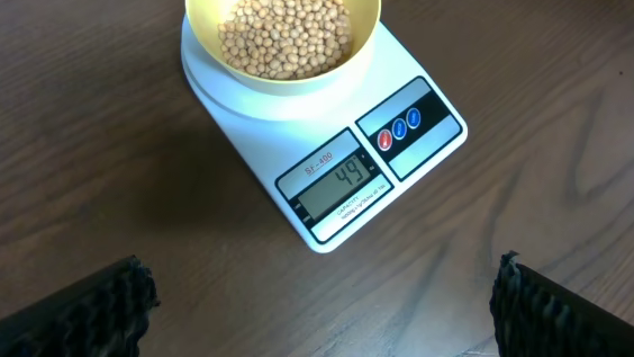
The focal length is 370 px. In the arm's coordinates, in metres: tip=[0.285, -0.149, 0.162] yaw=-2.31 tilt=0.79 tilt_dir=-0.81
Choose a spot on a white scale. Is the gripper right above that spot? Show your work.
White scale: at (337, 144)
Where the gripper would land: (308, 281)
Offset right in the picture: about 0.019 m
Offset up in the picture: about 0.093 m
Picture right, in the arm's axes = (cos(yaw), sin(yaw)) = (cos(-2.31), sin(-2.31)) = (-0.674, -0.739)
Picture up, in the arm's axes = (-sin(yaw), cos(yaw)) = (0.739, -0.674)
Move = offset right * picture right + offset up * picture up = 0.019 * (-0.674, -0.739) + 0.093 * (0.739, -0.674) = (0.056, -0.077) m
Target = tip + move = (0.285, -0.149) + (0.056, -0.077) = (0.341, -0.226) m
Distance to move = sqrt(0.056^2 + (-0.077)^2) = 0.095 m
Lined up (within 0.02 m)? 0.095 >= 0.02, so no
